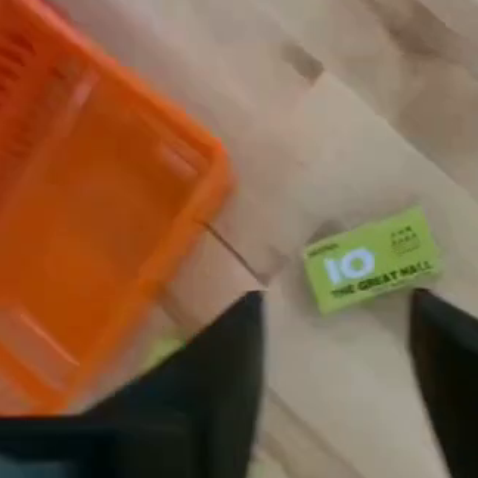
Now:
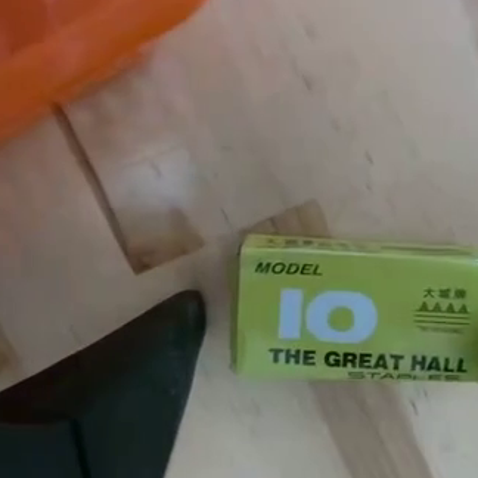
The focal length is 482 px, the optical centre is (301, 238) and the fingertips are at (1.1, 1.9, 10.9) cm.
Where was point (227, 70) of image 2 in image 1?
[267, 177]
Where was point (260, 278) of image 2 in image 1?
[314, 261]
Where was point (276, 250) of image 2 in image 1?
[316, 245]
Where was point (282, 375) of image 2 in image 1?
[342, 303]
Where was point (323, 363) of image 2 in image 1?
[359, 289]
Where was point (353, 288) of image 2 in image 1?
[357, 247]
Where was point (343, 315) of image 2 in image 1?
[358, 262]
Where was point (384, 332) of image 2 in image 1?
[380, 262]
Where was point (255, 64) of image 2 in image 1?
[277, 168]
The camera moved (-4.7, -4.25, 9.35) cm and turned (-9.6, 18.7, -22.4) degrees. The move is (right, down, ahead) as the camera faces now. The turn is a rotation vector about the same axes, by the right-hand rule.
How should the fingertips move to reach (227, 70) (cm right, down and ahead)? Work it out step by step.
Same point in image 1: (267, 177)
Lens distortion: small
Without the rotation = (267, 177) rotated by (9.6, -18.7, 22.4) degrees = (145, 44)
Parallax in x = 145 − 227 = -82 px
Pixels from centre = 145 − 301 = -156 px
Depth = (focal length × move right − pixels from centre × move ahead) / parallax = (482 × (-4.7) − (-156) × 9.35) / (-82) = (-2265.4 − (-1458.6)) / (-82) = -806.8 / (-82) = 9.8 cm
Right of the camera = (x − centre x) × depth / focal length = (227 − 301) × 9.8 / 482 = -1.5 cm
Down from the camera = (y − centre y) × depth / focal length = (70 − 238) × 9.8 / 482 = -3.4 cm
From the fingertips = (right, down, depth) − fingertips = (-1.5, -3.4, 9.8) − (1.1, 1.9, 10.9) = (-2.6, -5.3, -1.1) cm
Is that point where the fingertips would close? no
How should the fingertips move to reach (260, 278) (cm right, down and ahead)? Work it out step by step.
Same point in image 1: (314, 261)
Lens distortion: small
Without the rotation = (314, 261) rotated by (9.6, -18.7, 22.4) degrees = (161, 152)
Parallax in y = 152 − 278 = -126 px
Pixels from centre = 152 − 238 = -86 px
Depth = (focal length × move down − pixels from centre × move ahead) / parallax = (482 × (-4.25) − (-86) × 9.35) / (-126) = (-2048.5 − (-804.1)) / (-126) = -1244.4 / (-126) = 9.9 cm
Right of the camera = (x − centre x) × depth / focal length = (260 − 301) × 9.9 / 482 = -0.8 cm
Down from the camera = (y − centre y) × depth / focal length = (278 − 238) × 9.9 / 482 = 0.8 cm
From the fingertips = (right, down, depth) − fingertips = (-0.8, 0.8, 9.9) − (1.1, 1.9, 10.9) = (-1.9, -1.1, -1.0) cm
Is that point where the fingertips would close? maybe
